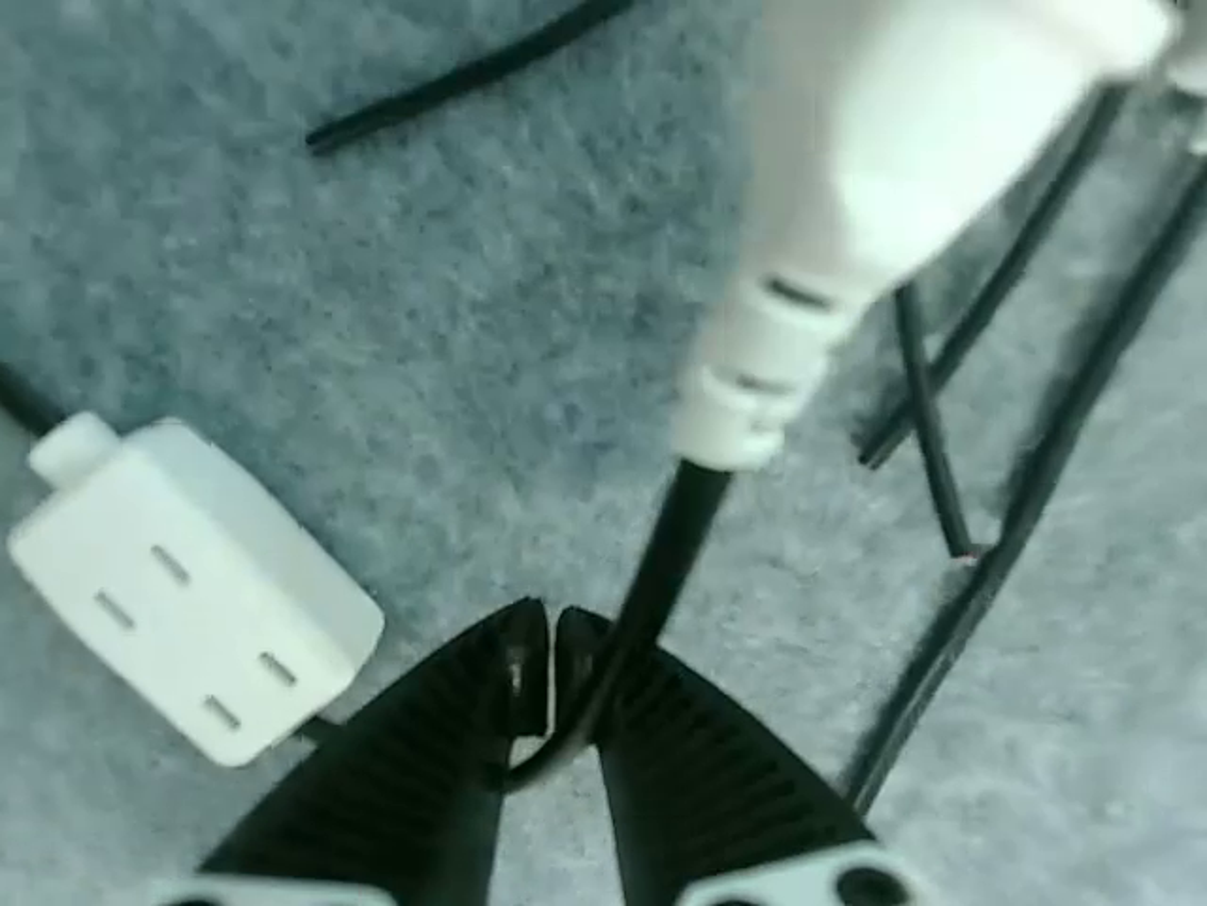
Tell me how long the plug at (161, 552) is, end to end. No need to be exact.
6 centimeters
